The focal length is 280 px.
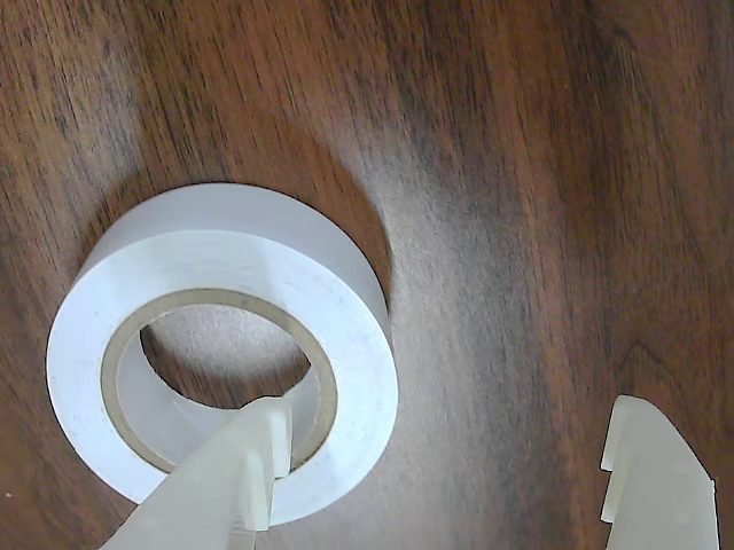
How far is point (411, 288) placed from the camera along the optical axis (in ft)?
0.41

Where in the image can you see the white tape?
(218, 344)

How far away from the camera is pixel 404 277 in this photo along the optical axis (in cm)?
12.2

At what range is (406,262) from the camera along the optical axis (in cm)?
12.1
